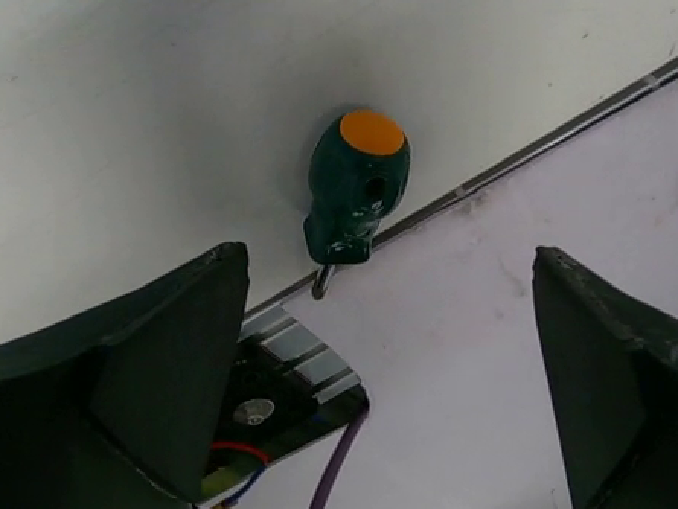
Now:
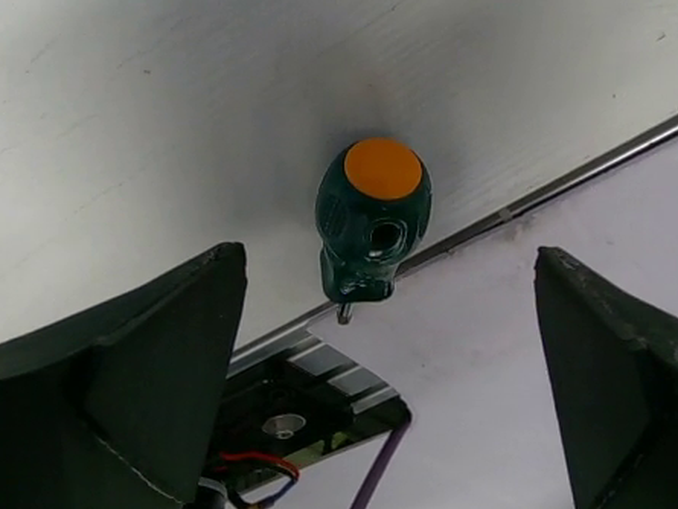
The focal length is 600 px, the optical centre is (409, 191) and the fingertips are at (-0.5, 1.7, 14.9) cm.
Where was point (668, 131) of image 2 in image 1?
[591, 118]
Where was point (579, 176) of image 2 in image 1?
[523, 156]
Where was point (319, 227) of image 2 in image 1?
[313, 188]
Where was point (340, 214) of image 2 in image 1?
[335, 171]
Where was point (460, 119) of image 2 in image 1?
[429, 100]
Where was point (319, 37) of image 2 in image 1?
[319, 21]
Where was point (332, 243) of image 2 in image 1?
[326, 199]
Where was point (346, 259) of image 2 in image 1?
[336, 217]
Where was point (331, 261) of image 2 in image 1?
[320, 222]
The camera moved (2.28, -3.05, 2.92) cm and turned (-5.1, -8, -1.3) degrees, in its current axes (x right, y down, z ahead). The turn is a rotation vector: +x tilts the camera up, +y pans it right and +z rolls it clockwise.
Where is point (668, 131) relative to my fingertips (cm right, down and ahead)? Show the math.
Match in image 1: (591, 118)
Lens distortion: small
Corrected for the turn = (591, 118) rotated by (5.1, 8, 1.3) degrees = (693, 63)
Parallax in y = 63 - 131 = -68 px
Pixels from centre = 63 - 191 = -128 px
Depth = (focal length × move down - pixels from centre × move ahead) / parallax = (600 × (-3.05) - (-128) × 2.92) / (-68) = (-1830 - (-373.76)) / (-68) = -1456.24 / (-68) = 21.4 cm
Right of the camera = (x - centre x) × depth / focal length = (668 - 409) × 21.4 / 600 = 9.2 cm
Down from the camera = (y - centre y) × depth / focal length = (131 - 191) × 21.4 / 600 = -2.1 cm
Offset = (right, down, depth) - fingertips = (9.2, -2.1, 21.4) - (-0.5, 1.7, 14.9) = (9.7, -3.8, 6.5) cm
Between the fingers? no
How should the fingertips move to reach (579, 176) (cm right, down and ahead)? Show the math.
Match in image 1: (523, 156)
Lens distortion: small
Corrected for the turn = (523, 156) rotated by (5.1, 8, 1.3) degrees = (616, 103)
Parallax in y = 103 - 176 = -73 px
Pixels from centre = 103 - 191 = -88 px
Depth = (focal length × move down - pixels from centre × move ahead) / parallax = (600 × (-3.05) - (-88) × 2.92) / (-73) = (-1830 - (-256.96)) / (-73) = -1573.04 / (-73) = 21.5 cm
Right of the camera = (x - centre x) × depth / focal length = (579 - 409) × 21.5 / 600 = 6.1 cm
Down from the camera = (y - centre y) × depth / focal length = (176 - 191) × 21.5 / 600 = -0.5 cm
Offset = (right, down, depth) - fingertips = (6.1, -0.5, 21.5) - (-0.5, 1.7, 14.9) = (6.6, -2.2, 6.6) cm
Between the fingers? no
